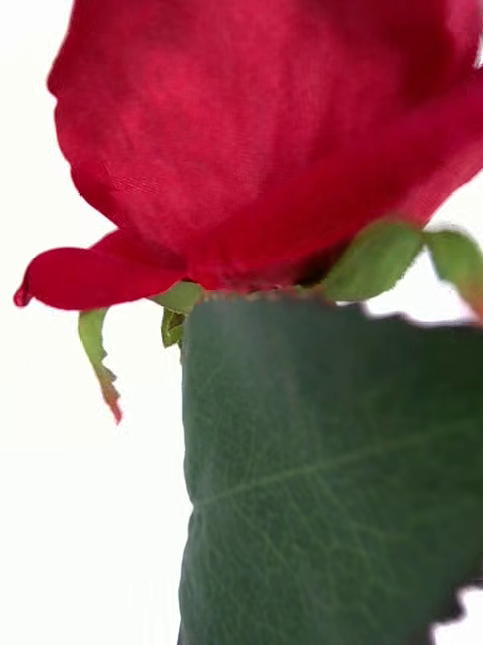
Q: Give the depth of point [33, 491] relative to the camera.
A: 11.7 in
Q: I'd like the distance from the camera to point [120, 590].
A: 12.5 in
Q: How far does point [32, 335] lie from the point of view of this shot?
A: 11.0 in
